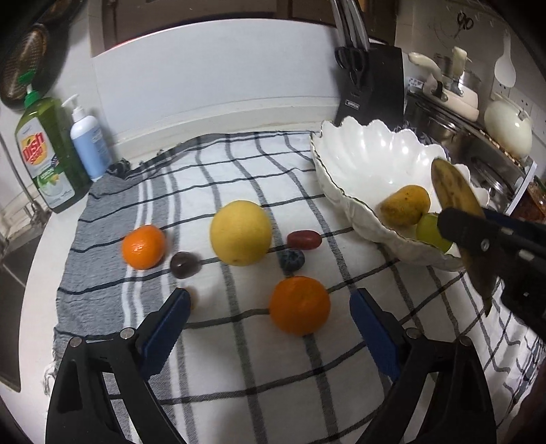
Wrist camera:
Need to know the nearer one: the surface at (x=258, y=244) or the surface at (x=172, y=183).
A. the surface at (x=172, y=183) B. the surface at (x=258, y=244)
B
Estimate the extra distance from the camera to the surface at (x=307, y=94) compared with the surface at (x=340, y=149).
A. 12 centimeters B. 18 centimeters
A
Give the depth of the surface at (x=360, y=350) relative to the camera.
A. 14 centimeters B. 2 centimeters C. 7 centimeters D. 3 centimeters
A
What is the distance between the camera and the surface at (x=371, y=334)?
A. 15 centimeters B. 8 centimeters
B
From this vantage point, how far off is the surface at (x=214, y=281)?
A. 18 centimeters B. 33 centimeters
A
